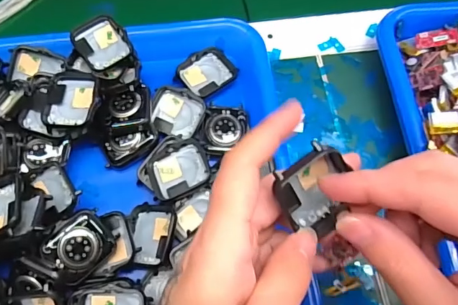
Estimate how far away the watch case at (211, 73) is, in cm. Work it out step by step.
Opposite edges: (186, 88), (225, 55)
True span ≈ 4.2 cm
Apparent span = √((225 - 186)² + (88 - 55)²) = 51 px
Focal length ≈ 420 px
Distance from the camera = focal length × true span / apparent span = 420 × 4.2 / 51 = 34.6 cm
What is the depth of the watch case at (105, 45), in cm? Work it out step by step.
Opposite edges: (79, 56), (124, 31)
True span ≈ 4.0 cm
Apparent span = √((124 - 79)² + (56 - 31)²) = 51 px
Distance from the camera = focal length × true span / apparent span = 420 × 4.0 / 51 = 32.9 cm
